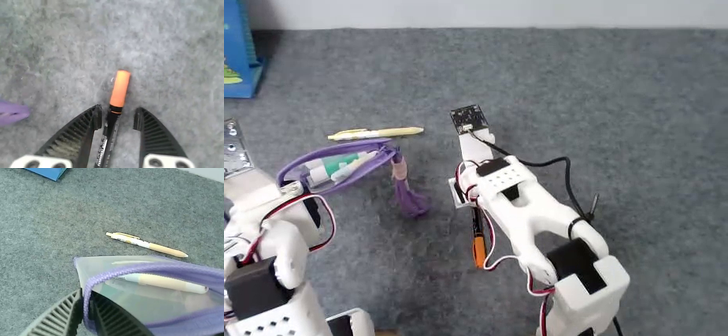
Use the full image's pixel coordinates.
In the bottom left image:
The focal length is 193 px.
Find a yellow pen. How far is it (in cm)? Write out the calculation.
Pixel: (146, 243)
Edge pixels: (106, 232), (188, 256)
Size in the image = sqrt((188 - 106)**2 + (256 - 232)**2) = 85 px
True size ~ 14.4 cm
Distance = focal length * true size / size in the image = 193 * 14.4 / 85 = 32.7 cm
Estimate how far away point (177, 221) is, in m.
0.362
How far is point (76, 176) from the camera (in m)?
0.391
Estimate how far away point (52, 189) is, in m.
0.374
